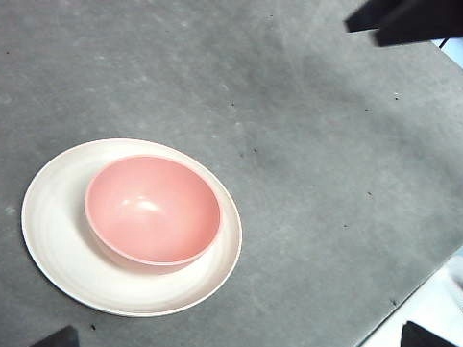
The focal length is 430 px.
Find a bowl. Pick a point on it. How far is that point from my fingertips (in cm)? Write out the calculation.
Where the fingertips would meet: at (245, 336), depth: about 12.3 cm
Bowl: at (153, 210), depth: about 44.4 cm
Forward = object depth - fingertip depth = 44.4 - 12.3 = 32.1 cm
Right of the fingertips: about -9.1 cm
Down from the fingertips: about -5.1 cm
Distance = sqrt(forward^2 + right^2 + down^2) = sqrt(32.1^2 + (-9.1)^2 + (-5.1)^2) = 33.8 cm
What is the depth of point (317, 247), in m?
0.501
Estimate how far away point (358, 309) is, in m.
0.470
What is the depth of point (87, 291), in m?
0.376
